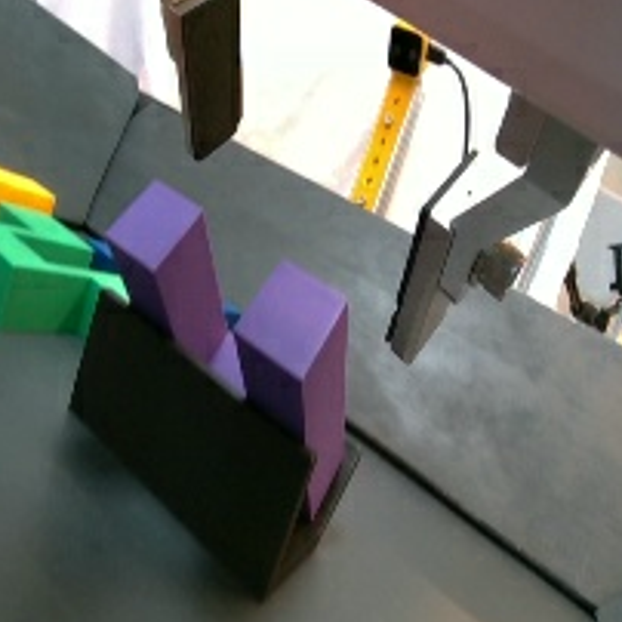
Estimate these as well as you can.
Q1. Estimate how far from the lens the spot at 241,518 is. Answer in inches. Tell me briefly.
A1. Somewhere near 7.4 inches.

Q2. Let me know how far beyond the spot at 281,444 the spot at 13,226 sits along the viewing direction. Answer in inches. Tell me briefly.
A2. Roughly 5.7 inches.

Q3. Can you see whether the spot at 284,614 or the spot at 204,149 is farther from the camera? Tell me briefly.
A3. The more distant is the spot at 284,614.

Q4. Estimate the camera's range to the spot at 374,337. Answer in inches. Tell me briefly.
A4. Close to 18.1 inches.

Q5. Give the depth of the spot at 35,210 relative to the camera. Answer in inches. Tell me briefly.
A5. Roughly 15.5 inches.

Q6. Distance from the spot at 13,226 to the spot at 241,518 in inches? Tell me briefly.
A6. My estimate is 10.1 inches.

